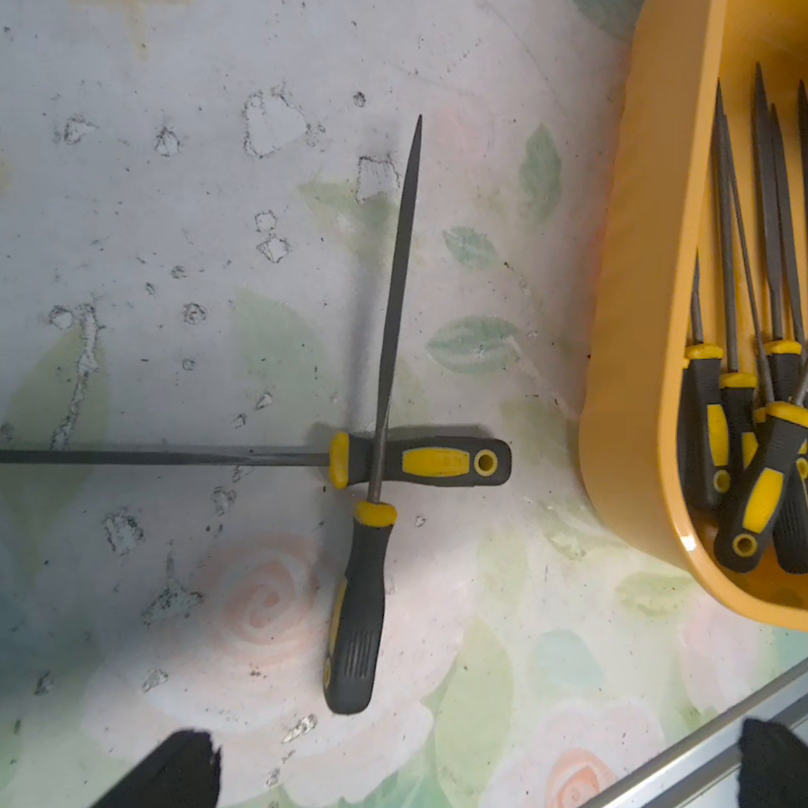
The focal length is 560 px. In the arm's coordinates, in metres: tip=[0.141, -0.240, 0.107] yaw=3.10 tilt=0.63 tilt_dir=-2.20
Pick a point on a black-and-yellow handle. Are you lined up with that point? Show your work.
Black-and-yellow handle: pixel (361, 594)
Where the gripper would land if lowered vertically: (377, 594)
Offset right in the picture ≈ -0.005 m
Offset up in the picture ≈ 0.001 m
Picture right, in the arm's axes = (cos(yaw), sin(yaw)) = (cos(3.10), sin(3.10)) = (-0.999, 0.042)
Picture up, in the arm's axes = (-sin(yaw), cos(yaw)) = (-0.042, -0.999)
Move = offset right · picture right + offset up · picture up = -0.005 · (-0.999, 0.042) + 0.001 · (-0.042, -0.999) = (0.005, -0.001) m
Goal = tip + move = (0.141, -0.240) + (0.005, -0.001) = (0.146, -0.241) m
Length of the move = √(0.005² + (-0.001)²) = 0.005 m
Lined up (within 0.02 m)? 0.005 < 0.02, so yes
